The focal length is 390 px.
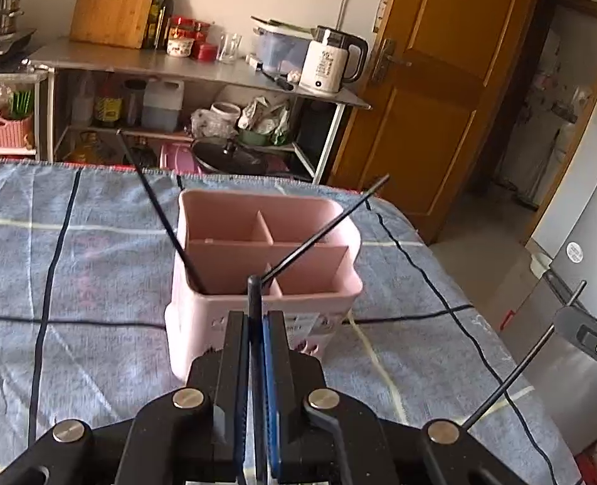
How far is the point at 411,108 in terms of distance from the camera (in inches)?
61.03

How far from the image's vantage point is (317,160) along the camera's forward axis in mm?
1494

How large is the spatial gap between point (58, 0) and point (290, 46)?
97.7 centimetres

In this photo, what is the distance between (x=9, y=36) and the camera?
2.889 feet

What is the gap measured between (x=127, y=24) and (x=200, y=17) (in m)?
0.311

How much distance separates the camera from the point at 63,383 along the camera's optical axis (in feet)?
0.867

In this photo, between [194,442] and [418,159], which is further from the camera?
[418,159]

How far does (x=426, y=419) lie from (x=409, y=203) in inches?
65.04

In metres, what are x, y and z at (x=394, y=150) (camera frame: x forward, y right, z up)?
(1.659, 0.437, 0.406)

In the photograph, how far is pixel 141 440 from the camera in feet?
0.211

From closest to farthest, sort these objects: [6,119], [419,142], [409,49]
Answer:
[6,119], [409,49], [419,142]

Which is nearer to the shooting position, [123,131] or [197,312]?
[197,312]

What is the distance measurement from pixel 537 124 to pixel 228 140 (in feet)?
10.431

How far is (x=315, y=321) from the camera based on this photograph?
0.321 m

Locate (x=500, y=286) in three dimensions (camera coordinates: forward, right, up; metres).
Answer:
(2.104, 1.227, -0.275)

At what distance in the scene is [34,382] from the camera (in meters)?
0.253

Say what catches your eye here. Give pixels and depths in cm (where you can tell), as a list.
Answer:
- wooden door [451,34]: 136.9 cm
- pink divided caddy [263,285]

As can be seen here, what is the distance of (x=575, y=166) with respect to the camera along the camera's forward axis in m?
2.224
